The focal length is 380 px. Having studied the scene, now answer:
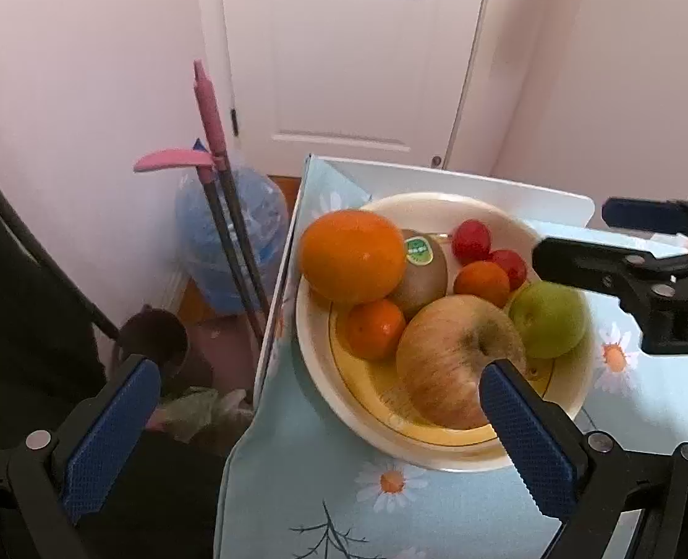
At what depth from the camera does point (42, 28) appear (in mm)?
347

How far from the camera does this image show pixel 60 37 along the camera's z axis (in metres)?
0.39

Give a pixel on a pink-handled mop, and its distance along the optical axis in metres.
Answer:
[213, 133], 0.375 metres

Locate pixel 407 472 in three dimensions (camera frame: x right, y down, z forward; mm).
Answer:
(37, 112, 198)

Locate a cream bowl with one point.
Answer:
[565,398]

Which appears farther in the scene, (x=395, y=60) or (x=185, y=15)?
(x=395, y=60)

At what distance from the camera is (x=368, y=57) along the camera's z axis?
989 mm

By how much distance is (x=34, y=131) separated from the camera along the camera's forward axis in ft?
1.34

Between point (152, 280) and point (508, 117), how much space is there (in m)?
1.21

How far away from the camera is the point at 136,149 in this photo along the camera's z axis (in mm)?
738

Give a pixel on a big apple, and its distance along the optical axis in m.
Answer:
(454,355), 0.168 m

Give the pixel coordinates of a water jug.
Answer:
(260, 210)

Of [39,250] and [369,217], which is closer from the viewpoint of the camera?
[369,217]

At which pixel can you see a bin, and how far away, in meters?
[154, 346], 0.791 meters

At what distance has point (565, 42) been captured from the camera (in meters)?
0.71

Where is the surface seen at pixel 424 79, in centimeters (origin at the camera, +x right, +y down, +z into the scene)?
(25.6, -60.5, 103.2)

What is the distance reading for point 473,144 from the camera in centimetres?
121.3

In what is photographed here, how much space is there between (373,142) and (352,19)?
0.45 m

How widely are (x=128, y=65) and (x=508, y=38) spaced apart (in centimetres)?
101.3

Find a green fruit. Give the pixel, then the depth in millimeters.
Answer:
(550, 319), 203 millimeters

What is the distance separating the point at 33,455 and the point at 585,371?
0.26m

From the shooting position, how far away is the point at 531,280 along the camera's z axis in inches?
10.56
